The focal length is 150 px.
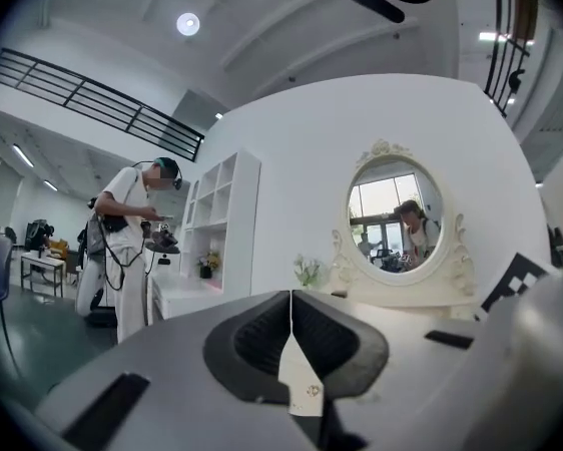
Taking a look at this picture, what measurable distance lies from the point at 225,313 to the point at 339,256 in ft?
2.393

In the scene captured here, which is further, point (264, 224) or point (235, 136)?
point (235, 136)

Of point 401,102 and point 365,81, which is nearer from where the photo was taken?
point 401,102

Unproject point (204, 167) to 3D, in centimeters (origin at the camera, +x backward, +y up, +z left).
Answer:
(-243.7, 101.6, 138.5)

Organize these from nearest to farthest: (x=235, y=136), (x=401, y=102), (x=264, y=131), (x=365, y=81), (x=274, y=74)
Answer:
(x=401, y=102)
(x=365, y=81)
(x=264, y=131)
(x=235, y=136)
(x=274, y=74)

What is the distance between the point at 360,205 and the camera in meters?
0.719

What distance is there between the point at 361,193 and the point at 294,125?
897mm

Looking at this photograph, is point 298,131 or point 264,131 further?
point 264,131

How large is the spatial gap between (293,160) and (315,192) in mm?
366

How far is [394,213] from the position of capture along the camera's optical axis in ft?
2.003

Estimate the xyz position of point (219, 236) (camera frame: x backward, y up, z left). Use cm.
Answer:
(-158.5, -12.0, 66.9)

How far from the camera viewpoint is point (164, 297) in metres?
0.726

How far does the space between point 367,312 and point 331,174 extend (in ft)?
2.940

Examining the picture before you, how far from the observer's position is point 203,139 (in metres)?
3.154

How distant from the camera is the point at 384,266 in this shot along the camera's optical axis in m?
0.600

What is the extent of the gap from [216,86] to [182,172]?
2.916 metres

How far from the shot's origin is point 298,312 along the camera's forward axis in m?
0.101

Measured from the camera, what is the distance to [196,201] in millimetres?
1558

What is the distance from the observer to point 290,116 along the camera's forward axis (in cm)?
122.8

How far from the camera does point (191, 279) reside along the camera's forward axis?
1.311 meters

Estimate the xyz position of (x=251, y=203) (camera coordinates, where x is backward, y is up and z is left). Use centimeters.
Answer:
(-125.0, 18.0, 25.0)

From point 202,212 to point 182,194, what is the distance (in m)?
2.067

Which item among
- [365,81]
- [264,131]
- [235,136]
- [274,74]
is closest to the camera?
[365,81]
